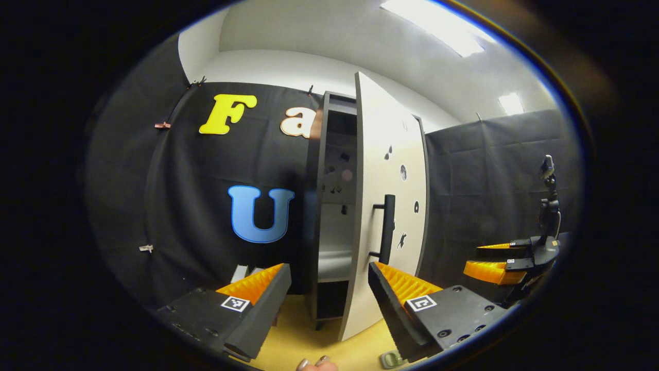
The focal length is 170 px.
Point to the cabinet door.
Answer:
(391,206)

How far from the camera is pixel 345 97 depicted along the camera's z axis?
46.6 cm

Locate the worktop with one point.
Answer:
(309, 340)

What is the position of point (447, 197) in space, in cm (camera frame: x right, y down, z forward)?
(91.9, 7.1, 102.2)

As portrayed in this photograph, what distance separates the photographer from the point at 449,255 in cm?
89.7

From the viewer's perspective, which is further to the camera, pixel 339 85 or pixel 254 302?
pixel 339 85

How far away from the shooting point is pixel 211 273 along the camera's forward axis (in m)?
0.589

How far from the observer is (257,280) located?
4.17 inches

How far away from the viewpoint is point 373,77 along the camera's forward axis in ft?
4.844

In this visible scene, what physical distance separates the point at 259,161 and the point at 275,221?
0.351 m

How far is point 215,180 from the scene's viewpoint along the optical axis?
66.9 cm

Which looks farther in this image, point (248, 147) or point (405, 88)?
point (405, 88)

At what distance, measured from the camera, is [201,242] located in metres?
0.600

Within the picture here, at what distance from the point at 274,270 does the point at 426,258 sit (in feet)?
4.354

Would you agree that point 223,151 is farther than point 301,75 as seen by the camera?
No

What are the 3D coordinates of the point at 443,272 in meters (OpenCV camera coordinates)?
(0.900, 0.733, 0.881)

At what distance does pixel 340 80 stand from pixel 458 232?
177.5 centimetres

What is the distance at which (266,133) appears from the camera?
0.795 metres

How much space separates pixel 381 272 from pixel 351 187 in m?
0.641
